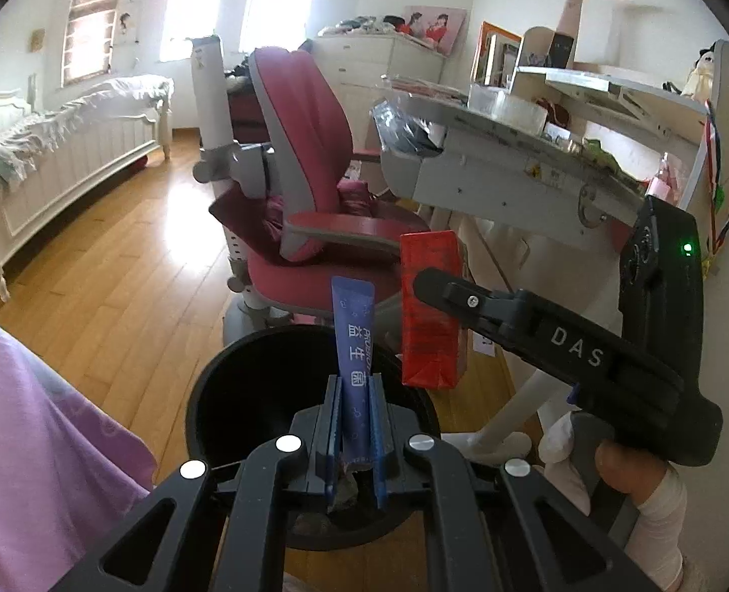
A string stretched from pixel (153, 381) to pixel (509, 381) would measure 46.9in.
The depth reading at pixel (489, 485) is 2.8in.
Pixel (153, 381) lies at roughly 28.8in from the camera.
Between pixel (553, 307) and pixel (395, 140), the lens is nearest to pixel (553, 307).
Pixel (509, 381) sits 39.7in from the camera.
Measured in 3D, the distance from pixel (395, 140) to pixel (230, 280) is 21.4in.
